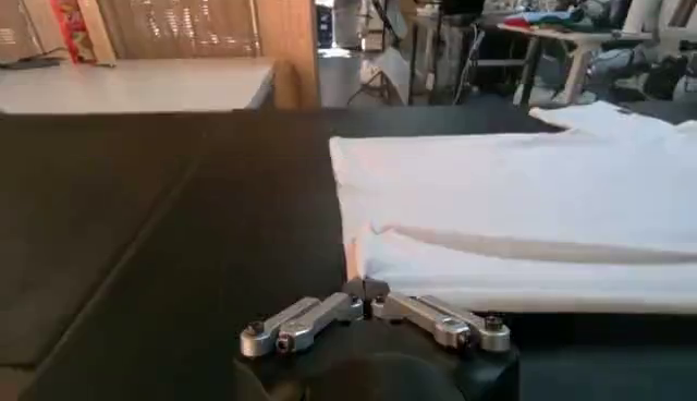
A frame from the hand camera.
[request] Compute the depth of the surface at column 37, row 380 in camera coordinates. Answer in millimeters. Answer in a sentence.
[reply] The distance from the camera to the surface at column 37, row 380 is 226 mm.
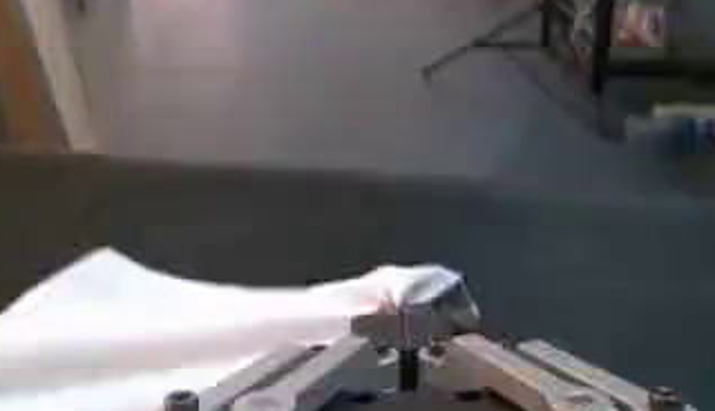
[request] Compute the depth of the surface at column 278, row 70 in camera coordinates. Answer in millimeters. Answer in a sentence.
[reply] The distance from the camera to the surface at column 278, row 70 is 2489 mm.
